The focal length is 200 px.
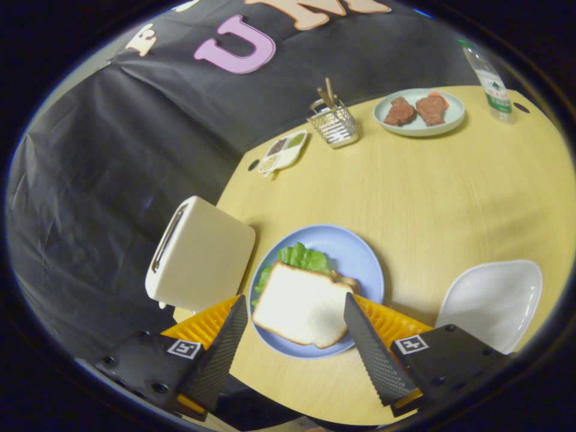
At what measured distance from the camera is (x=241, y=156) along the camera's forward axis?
977 millimetres

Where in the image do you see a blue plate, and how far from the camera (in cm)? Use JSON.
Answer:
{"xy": [353, 255], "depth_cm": 23.9}

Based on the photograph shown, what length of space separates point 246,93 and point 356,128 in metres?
0.547

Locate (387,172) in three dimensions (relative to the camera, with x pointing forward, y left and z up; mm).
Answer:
(292, -164, 85)

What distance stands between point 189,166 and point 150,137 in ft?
0.892

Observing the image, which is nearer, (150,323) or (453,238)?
(453,238)

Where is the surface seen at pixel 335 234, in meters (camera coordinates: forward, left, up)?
(0.271, -0.066, -0.030)

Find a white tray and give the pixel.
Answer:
(494, 300)

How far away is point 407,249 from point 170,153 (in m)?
0.951

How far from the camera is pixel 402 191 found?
9.99 inches

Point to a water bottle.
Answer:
(489, 81)

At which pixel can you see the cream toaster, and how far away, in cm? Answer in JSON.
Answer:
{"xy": [200, 255], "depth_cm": 30.7}

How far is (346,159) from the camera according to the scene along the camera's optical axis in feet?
1.227

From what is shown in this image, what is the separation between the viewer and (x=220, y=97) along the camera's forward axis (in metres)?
0.672

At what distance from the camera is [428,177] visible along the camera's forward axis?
0.769ft

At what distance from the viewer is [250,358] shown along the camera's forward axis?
0.234m

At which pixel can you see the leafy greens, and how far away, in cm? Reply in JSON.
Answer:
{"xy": [302, 258], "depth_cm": 27.4}

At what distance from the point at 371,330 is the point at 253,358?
263mm

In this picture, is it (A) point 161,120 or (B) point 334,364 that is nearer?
(B) point 334,364

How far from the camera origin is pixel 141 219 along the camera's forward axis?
2.119ft

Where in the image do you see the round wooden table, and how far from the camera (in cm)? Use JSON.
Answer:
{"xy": [437, 192], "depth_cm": 21.4}

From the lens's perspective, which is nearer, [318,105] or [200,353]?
[200,353]

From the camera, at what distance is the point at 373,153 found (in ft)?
1.098
